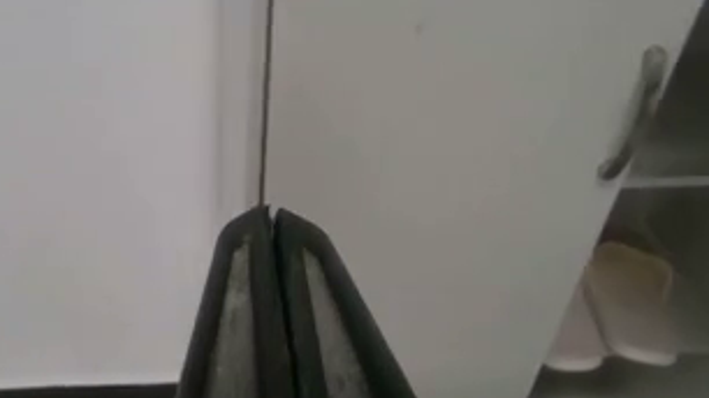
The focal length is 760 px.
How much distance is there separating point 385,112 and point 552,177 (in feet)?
0.437

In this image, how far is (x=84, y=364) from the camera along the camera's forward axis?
0.955 meters

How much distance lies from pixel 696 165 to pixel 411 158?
29.3 cm

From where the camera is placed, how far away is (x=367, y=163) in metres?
0.490

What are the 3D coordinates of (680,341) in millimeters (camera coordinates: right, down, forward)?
(310, 141, 806)

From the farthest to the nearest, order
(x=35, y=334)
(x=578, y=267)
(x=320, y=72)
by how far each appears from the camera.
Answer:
(x=35, y=334) → (x=578, y=267) → (x=320, y=72)

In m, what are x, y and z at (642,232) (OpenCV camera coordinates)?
(0.321, 0.041, 0.950)

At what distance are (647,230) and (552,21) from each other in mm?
561

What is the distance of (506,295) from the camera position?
0.601m

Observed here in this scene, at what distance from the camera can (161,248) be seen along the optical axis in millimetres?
864

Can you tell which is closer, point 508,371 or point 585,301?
point 508,371

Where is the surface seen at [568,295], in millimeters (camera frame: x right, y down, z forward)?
(158, 74, 616)

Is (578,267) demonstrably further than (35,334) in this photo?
No

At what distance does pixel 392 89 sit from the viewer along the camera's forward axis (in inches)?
18.18

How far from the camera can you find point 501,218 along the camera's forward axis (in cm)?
54.9

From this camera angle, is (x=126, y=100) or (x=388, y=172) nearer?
(x=388, y=172)

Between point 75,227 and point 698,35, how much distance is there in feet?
2.181

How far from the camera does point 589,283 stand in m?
0.833

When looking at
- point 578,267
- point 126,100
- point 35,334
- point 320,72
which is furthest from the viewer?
point 35,334

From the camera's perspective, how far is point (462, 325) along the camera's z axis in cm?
61.2

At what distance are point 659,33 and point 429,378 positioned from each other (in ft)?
1.016

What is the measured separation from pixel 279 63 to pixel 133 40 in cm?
33.0

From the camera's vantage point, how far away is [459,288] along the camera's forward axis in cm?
58.6
